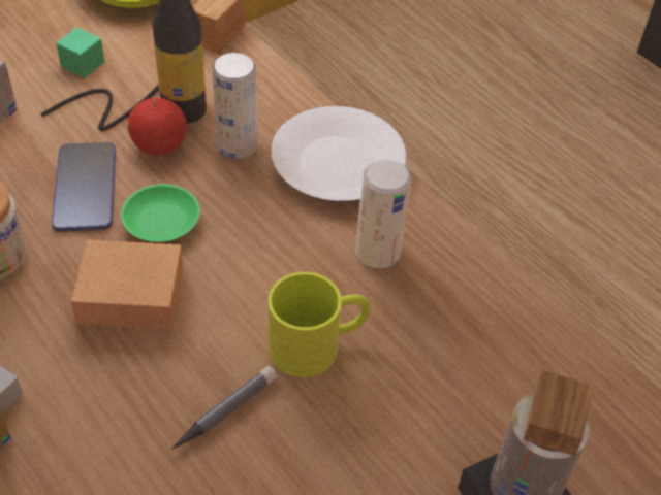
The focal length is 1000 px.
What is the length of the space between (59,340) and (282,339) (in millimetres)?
251

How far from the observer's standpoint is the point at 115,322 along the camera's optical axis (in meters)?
1.089

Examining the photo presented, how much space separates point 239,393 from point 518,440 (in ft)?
1.029

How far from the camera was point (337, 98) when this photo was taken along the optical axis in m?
2.745

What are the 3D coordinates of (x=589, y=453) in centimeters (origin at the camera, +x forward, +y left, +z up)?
(101.9, -26.5, -21.1)

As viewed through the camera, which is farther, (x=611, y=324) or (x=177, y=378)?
(x=611, y=324)

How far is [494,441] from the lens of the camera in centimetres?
102.3

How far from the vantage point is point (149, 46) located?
1.412 metres

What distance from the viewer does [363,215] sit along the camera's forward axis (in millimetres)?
1111

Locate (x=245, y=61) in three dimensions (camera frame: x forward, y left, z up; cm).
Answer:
(119.2, 10.2, 22.3)

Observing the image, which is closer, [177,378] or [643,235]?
[177,378]

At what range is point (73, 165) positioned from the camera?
4.075 feet

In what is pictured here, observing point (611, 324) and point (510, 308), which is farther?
point (611, 324)

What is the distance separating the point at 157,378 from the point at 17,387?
0.142m

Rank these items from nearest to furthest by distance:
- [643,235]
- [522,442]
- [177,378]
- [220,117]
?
[522,442] < [177,378] < [220,117] < [643,235]

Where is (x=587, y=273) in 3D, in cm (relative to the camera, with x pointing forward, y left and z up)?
(237.4, -61.2, -6.3)

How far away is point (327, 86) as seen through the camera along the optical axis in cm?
277.7

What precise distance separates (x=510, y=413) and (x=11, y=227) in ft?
1.888

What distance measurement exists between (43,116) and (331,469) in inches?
24.71

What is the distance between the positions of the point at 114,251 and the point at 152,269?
0.170 feet

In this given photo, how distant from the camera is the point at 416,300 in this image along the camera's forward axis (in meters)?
1.138

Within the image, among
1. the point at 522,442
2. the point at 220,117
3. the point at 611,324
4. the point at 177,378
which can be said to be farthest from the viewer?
the point at 611,324

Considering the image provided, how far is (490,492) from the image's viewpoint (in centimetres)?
94.1
